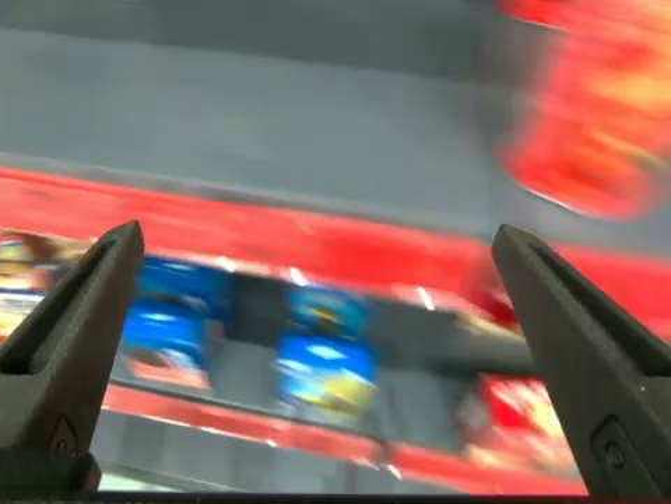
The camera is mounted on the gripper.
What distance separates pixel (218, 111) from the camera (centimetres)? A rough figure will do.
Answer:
30
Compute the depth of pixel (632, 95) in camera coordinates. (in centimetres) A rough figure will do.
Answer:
21
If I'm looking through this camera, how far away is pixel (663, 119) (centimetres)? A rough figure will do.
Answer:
22
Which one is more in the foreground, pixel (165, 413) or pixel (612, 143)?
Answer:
pixel (612, 143)
